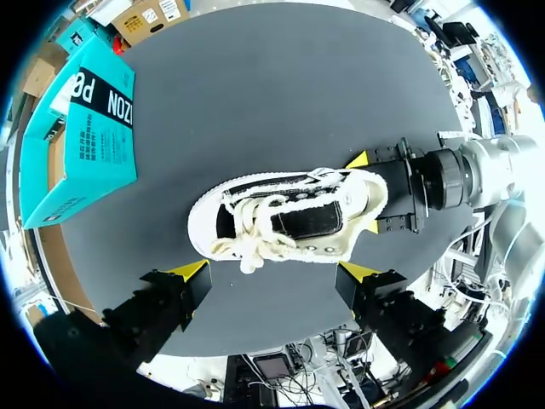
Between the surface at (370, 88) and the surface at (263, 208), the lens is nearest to the surface at (263, 208).
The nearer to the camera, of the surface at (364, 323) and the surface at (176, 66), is the surface at (364, 323).
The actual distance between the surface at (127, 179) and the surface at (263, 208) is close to 0.214 m.
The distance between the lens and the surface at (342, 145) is 0.249 m.
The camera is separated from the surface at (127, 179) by 0.198 m.
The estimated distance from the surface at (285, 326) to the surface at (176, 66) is 0.494 m.
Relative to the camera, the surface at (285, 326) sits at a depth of 0.260 m.
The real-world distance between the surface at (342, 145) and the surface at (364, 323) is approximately 0.241 m.
